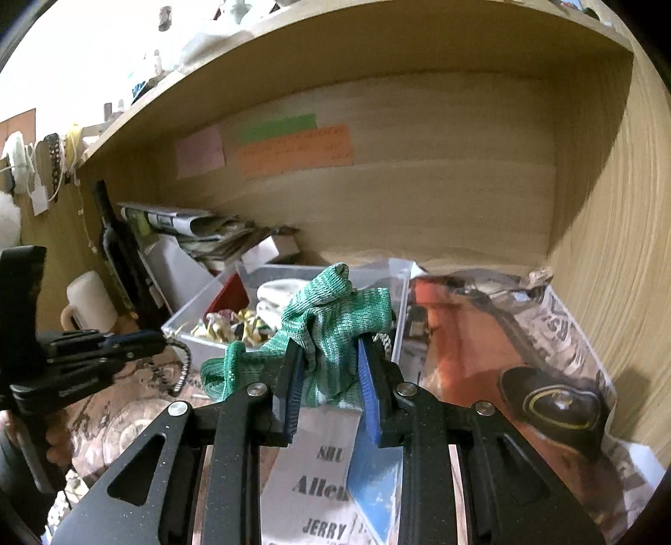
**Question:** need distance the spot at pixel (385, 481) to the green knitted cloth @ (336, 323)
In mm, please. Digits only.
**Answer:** 153

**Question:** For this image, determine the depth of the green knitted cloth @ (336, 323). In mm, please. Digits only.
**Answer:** 109

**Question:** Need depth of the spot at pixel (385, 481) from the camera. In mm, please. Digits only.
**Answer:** 153

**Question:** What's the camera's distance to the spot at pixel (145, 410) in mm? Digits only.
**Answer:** 227

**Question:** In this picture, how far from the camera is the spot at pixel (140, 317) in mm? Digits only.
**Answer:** 353

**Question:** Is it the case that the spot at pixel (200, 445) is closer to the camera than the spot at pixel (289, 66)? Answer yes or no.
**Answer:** Yes

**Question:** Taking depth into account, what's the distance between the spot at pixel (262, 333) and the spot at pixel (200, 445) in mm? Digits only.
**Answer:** 193

